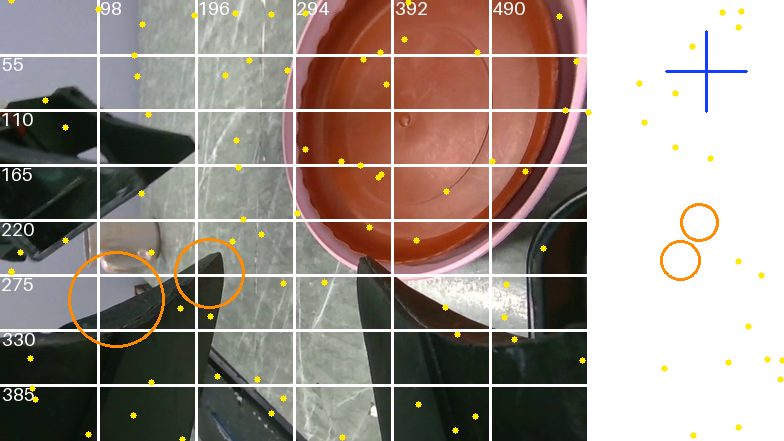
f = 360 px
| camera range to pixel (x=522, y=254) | 177 mm |
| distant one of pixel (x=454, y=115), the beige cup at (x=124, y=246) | The beige cup at (x=124, y=246) |
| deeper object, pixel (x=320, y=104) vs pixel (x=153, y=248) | Pixel (x=153, y=248) |
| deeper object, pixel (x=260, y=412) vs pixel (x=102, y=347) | Pixel (x=260, y=412) |
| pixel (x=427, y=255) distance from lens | 193 mm |
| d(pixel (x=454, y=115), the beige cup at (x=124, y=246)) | 589 mm |
